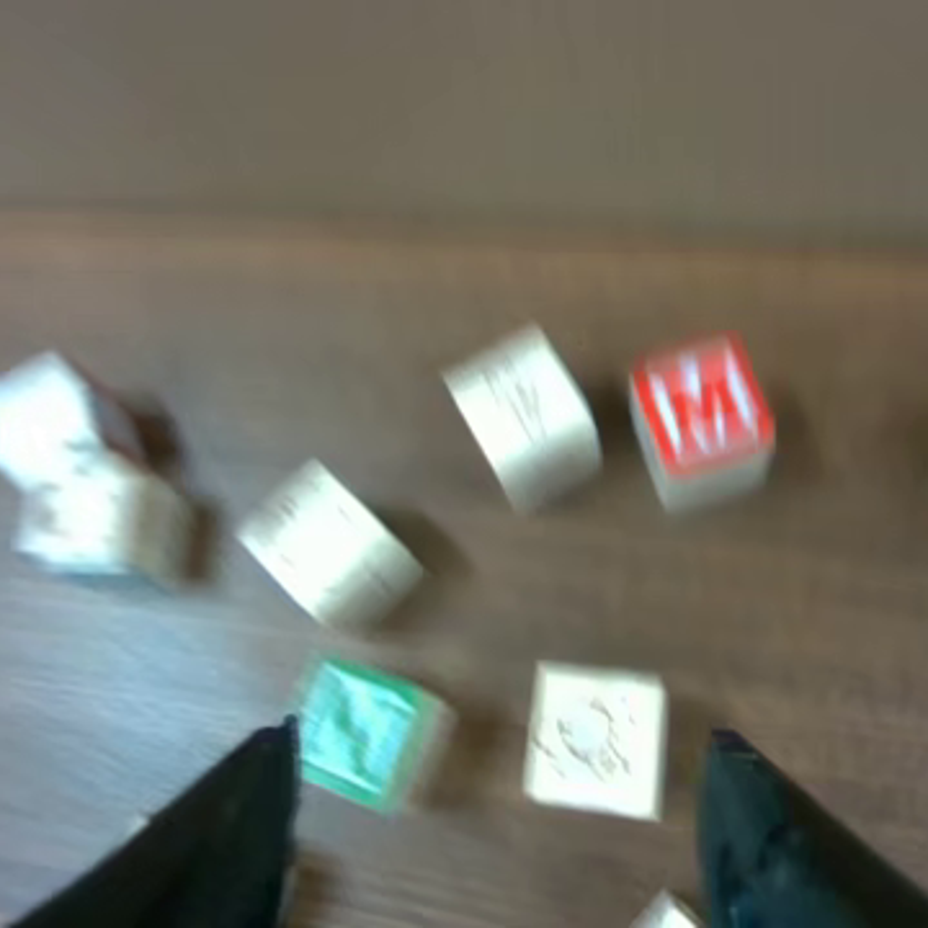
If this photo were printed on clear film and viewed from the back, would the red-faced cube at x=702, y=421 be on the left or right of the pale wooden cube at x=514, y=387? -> Left.
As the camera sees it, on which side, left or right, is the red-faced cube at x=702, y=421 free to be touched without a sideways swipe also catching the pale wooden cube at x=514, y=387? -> Right.
